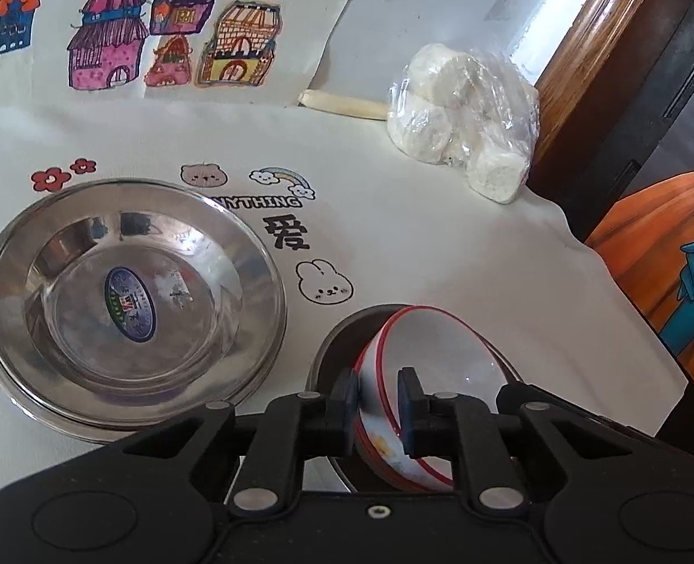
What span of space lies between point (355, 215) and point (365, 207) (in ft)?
0.065

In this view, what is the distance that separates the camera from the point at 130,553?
44 millimetres

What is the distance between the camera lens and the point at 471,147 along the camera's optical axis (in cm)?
47.5

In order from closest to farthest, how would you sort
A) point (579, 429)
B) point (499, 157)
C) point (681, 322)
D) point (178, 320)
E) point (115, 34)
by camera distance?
1. point (579, 429)
2. point (178, 320)
3. point (115, 34)
4. point (499, 157)
5. point (681, 322)

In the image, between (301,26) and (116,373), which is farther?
(301,26)

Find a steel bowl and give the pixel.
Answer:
(327, 362)

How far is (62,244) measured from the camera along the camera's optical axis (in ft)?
0.647

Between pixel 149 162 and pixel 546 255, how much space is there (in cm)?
43.5

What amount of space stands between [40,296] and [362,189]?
30.2 centimetres

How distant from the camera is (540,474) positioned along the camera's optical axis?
0.070 m

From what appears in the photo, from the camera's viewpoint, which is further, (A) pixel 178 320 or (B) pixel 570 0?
(B) pixel 570 0

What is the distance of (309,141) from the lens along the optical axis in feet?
1.405

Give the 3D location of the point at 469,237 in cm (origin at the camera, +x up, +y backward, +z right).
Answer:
(4.6, -41.6, 12.5)

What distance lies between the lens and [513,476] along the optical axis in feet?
0.206

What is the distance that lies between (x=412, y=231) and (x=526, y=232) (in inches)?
7.40

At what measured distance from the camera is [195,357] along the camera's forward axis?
19.9 centimetres

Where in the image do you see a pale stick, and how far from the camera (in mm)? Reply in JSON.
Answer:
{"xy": [343, 104], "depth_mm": 486}

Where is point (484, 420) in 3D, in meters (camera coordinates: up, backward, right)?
(-0.031, -0.086, 0.030)

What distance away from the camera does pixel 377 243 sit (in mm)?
349
